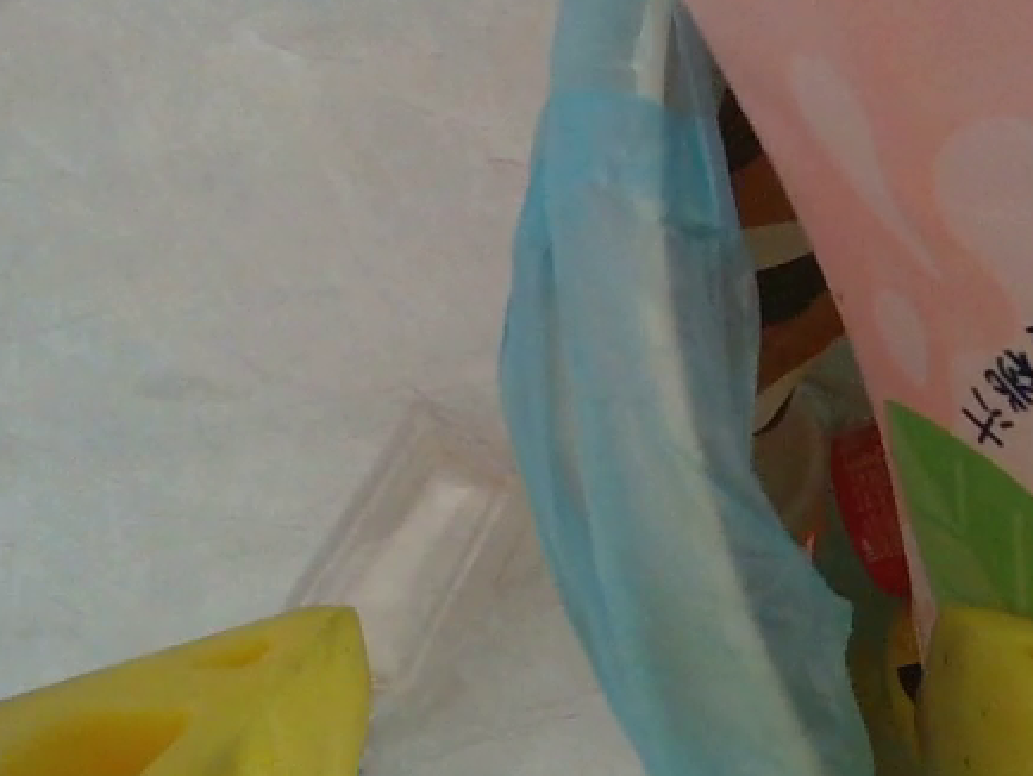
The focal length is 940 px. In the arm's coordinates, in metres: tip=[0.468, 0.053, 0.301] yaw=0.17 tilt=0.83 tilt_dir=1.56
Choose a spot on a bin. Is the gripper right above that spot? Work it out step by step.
Bin: at (646, 517)
Spot straight below the gripper: (648, 658)
Error right in the picture ≈ -0.003 m
Error up in the picture ≈ 0.012 m
Picture right, in the arm's axes = (cos(yaw), sin(yaw)) = (cos(0.17), sin(0.17)) = (0.986, 0.169)
Picture up, in the arm's axes = (-sin(yaw), cos(yaw)) = (-0.169, 0.986)
Move = error right · picture right + error up · picture up = -0.003 · (0.986, 0.169) + 0.012 · (-0.169, 0.986) = (-0.005, 0.011) m
Target = tip + move = (0.468, 0.053) + (-0.005, 0.011) = (0.463, 0.064) m
Length of the move = √((-0.005)² + 0.011²) = 0.012 m
Lined up (within 0.02 m)? 0.012 < 0.02, so yes
